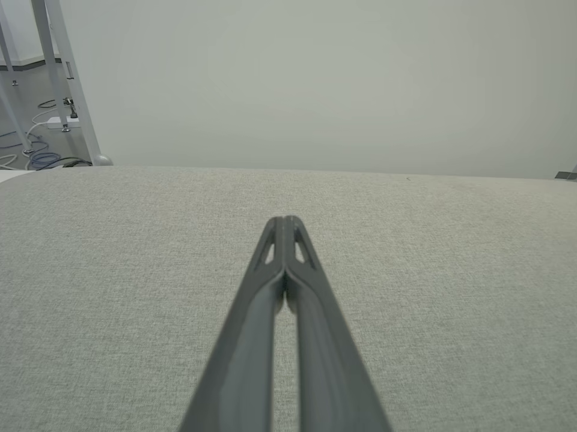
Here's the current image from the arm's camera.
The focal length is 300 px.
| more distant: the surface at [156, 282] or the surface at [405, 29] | the surface at [405, 29] |
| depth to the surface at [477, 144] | 691 mm |
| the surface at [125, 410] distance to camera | 183 mm |
